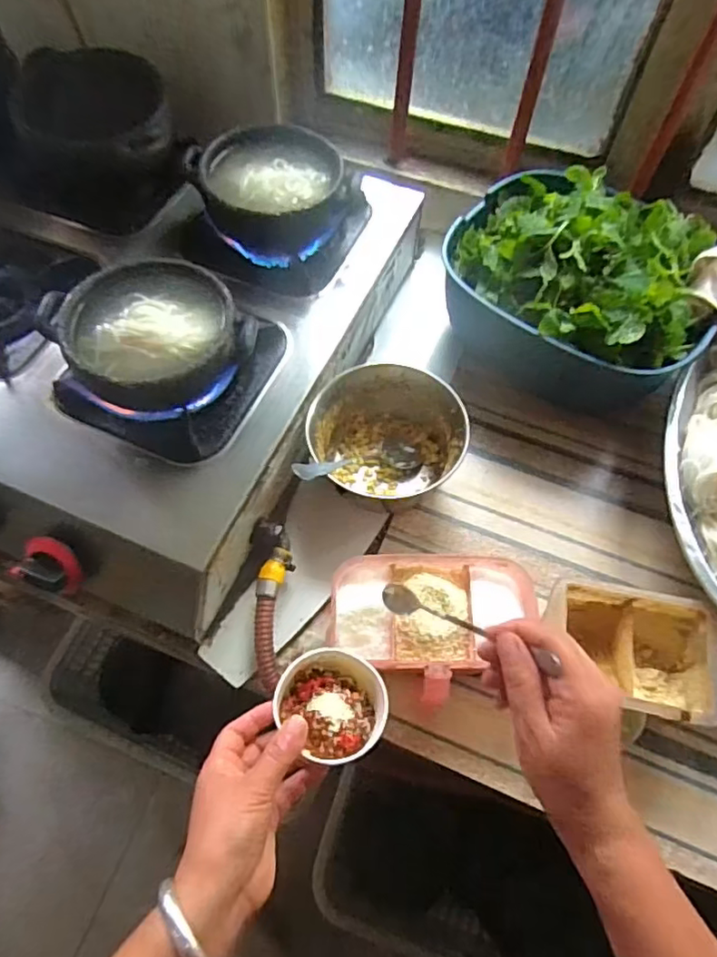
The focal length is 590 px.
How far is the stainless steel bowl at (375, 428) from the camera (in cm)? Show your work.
Edges: (304, 437), (469, 437)
Physical size ≈ 17.4 cm
Size in the image = 469 - 304 = 165 px
Depth = focal length * physical size / size in the image = 590 * 17.4 / 165 = 62.2 cm
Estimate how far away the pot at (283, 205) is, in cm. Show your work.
Edges: (243, 128), (306, 260)
Physical size ≈ 16.2 cm
Size in the image = sqrt((306 - 243)^2 + (260 - 128)^2) = 146 px
Depth = focal length * physical size / size in the image = 590 * 16.2 / 146 = 65.5 cm
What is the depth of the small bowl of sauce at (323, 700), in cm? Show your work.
Edges: (329, 648), (329, 767)
Physical size ≈ 9.3 cm
Size in the image = 767 - 648 = 119 px
Depth = focal length * physical size / size in the image = 590 * 9.3 / 119 = 46.1 cm
